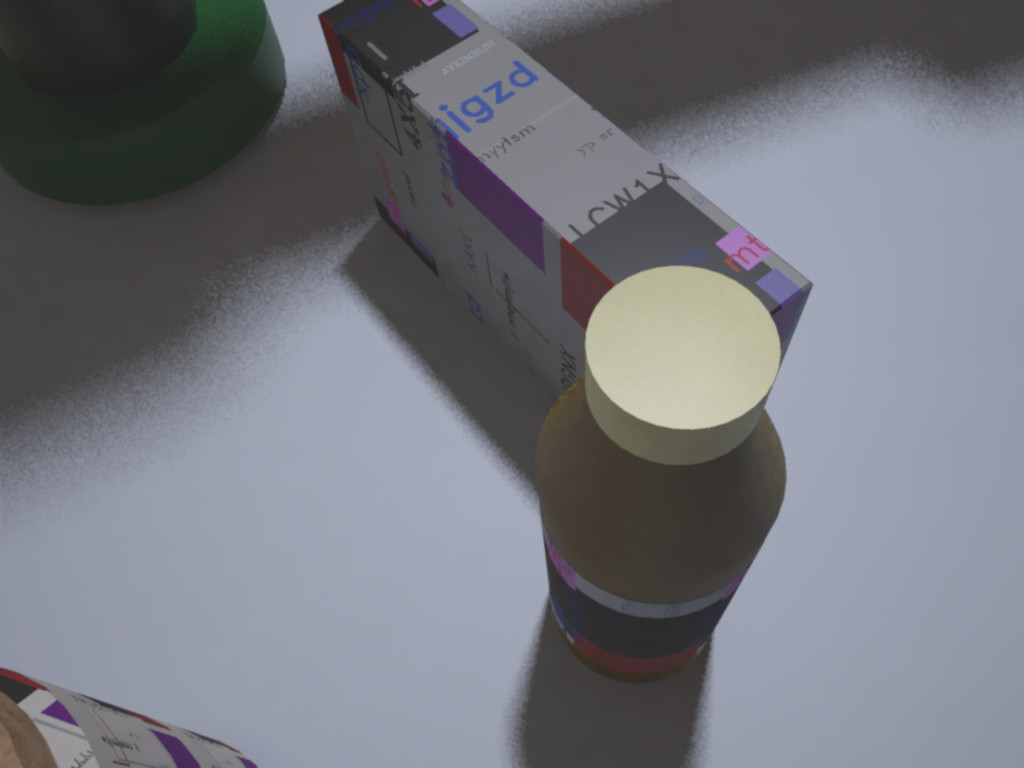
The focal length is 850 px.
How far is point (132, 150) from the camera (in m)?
0.330
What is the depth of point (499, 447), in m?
0.289
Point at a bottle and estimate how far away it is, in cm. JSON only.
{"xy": [660, 471], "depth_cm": 14.2}
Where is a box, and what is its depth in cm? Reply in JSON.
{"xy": [523, 183], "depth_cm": 22.1}
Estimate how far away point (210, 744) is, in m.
0.219
